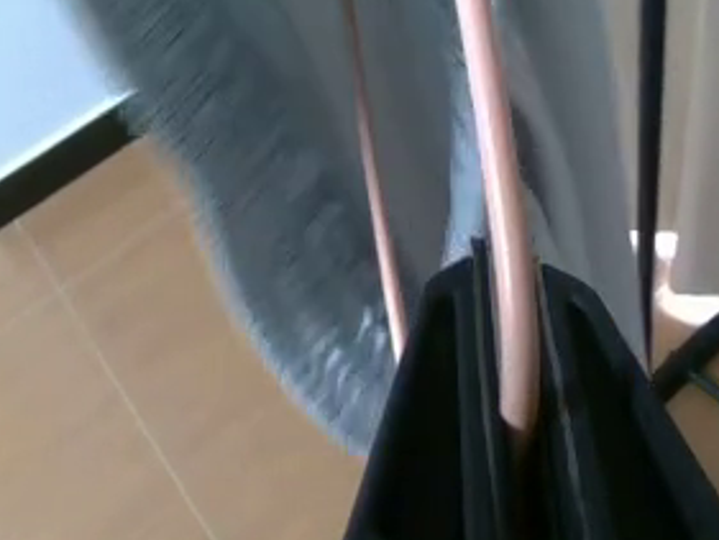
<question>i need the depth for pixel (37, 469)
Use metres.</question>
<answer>about 1.41 m</answer>
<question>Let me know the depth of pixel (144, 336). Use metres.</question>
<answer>about 1.50 m</answer>
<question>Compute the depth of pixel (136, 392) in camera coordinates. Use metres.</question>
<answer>about 1.43 m</answer>
